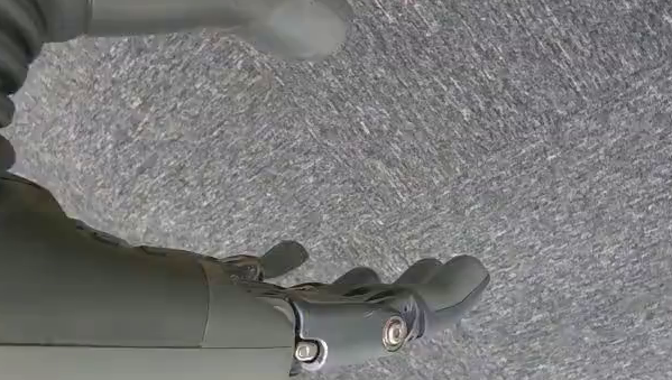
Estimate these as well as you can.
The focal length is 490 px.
the surface at <456, 214> depth (from camera) = 0.675 metres.
the surface at <347, 191> / the surface at <625, 79> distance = 0.382 metres.
distant one of the surface at <625, 79>, the surface at <347, 191> = The surface at <347, 191>.
measured depth of the surface at <213, 224> = 0.829 metres.
the surface at <613, 8> z-depth = 0.499 metres.
the surface at <140, 233> distance from lens = 0.897 metres.
estimated 3D distance, the surface at <456, 214> to the surface at <140, 233> = 0.570 metres.
the surface at <615, 344> depth estimate = 0.687 metres.
